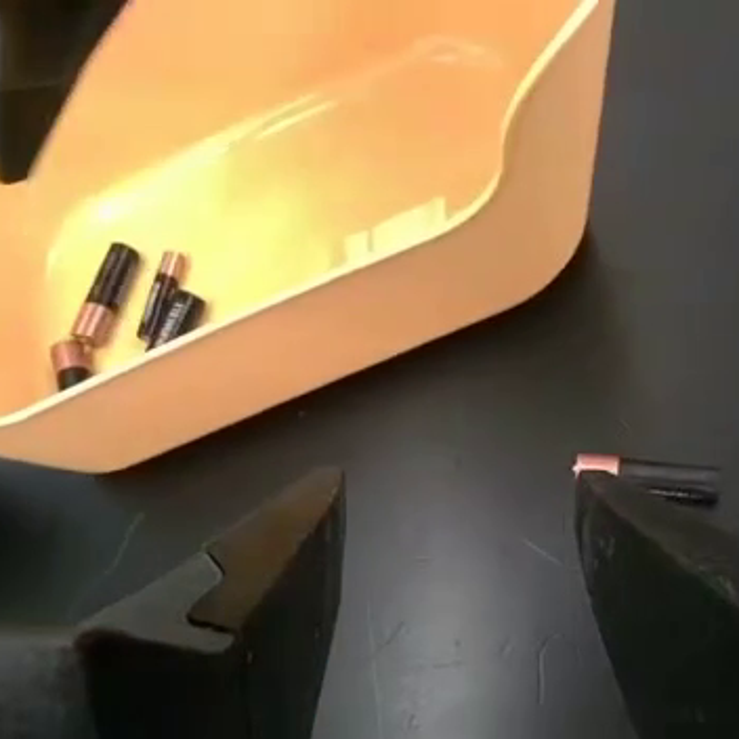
(1) If I nudge the black copper-tipped battery at (166, 284) horizontally to decrease its separation from the gripper, does it move right or left?
Solution: right
(2) If a plan requires the black copper-tipped battery at (166, 284) to be left of the gripper in the camera view, is that requirement met?
Solution: yes
